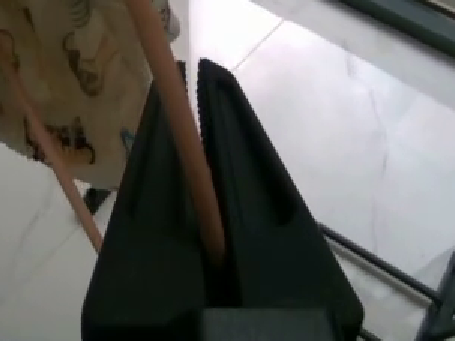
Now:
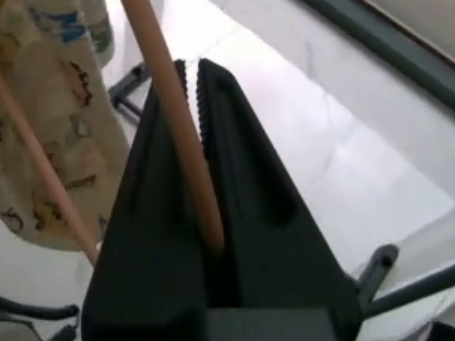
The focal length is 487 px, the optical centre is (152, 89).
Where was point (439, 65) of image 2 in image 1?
out of view
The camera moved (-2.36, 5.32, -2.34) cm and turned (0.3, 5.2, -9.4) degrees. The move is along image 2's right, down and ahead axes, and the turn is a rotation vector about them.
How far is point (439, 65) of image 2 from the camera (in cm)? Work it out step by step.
Same point in image 1: out of view, so can't triangulate
Estimated depth ≈ 127.8 cm
